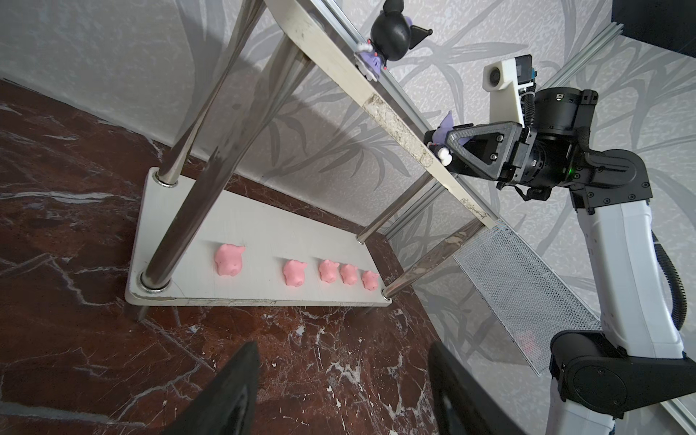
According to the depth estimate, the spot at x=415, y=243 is 101.3 centimetres from the camera.
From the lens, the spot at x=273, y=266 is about 39.8 centimetres away.
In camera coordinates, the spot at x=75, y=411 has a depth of 21.7 centimetres.
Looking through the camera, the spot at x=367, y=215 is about 96.7 centimetres away.
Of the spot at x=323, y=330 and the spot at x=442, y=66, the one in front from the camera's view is the spot at x=323, y=330.
